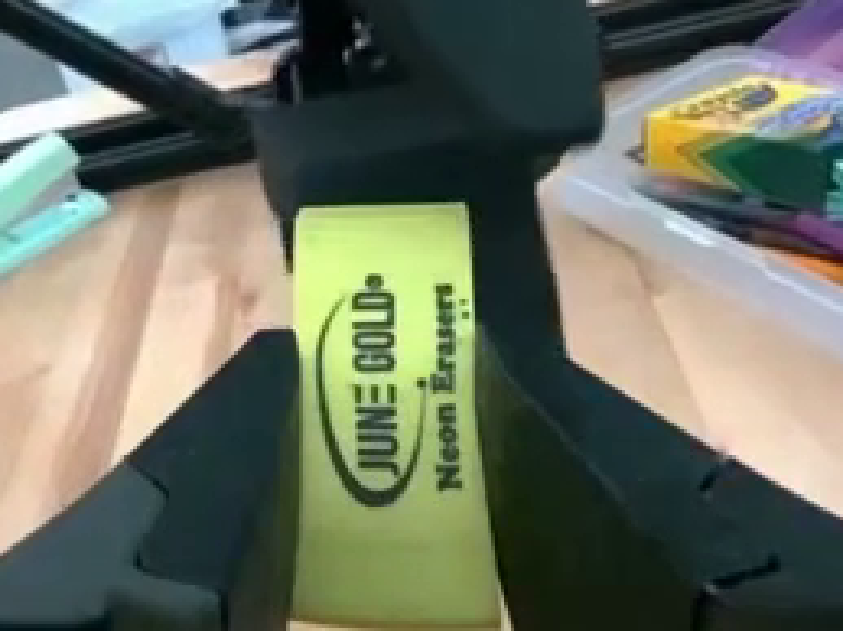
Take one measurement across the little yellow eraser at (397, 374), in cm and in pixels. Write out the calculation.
Actual size: about 4.3 cm
Endpoints: (397, 206), (397, 629)
Size in pixels = 629 - 206 = 423 px
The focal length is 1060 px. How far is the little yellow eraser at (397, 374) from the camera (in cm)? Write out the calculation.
Depth = focal length * actual size / size in pixels = 1060 * 4.3 / 423 = 10.8 cm
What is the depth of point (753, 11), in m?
0.60
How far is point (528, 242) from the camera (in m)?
0.15
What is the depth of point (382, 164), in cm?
16.9
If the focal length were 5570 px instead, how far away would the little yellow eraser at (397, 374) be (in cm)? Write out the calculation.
Depth = focal length * actual size / size in pixels = 5570 * 4.3 / 423 = 56.6 cm
